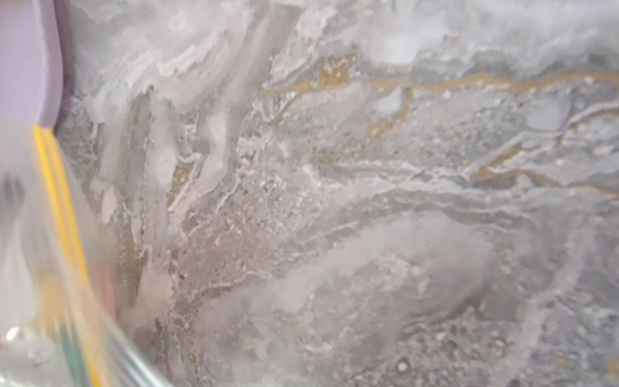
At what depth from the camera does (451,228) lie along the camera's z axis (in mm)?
124

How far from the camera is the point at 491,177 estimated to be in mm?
123

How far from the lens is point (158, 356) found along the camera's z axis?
14.1 centimetres

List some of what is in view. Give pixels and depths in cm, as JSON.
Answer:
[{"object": "lilac tray", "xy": [53, 67], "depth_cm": 14.2}]

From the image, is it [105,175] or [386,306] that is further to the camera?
[105,175]

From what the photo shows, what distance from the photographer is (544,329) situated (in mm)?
118

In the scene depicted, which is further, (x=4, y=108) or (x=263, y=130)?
(x=4, y=108)

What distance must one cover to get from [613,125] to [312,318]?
3.13 inches

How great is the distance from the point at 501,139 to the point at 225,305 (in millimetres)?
83

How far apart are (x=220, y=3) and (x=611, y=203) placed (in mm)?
111

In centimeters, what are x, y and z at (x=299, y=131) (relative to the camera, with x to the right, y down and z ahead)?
(-0.4, -1.6, 13.5)

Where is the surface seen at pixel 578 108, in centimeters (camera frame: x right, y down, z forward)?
(5.8, -1.6, 12.0)

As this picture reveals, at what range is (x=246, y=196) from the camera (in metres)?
0.137

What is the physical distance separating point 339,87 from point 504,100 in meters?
0.039

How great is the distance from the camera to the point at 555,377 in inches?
4.59

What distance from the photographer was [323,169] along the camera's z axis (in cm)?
13.2

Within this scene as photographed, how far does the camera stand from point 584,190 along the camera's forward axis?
11.8cm
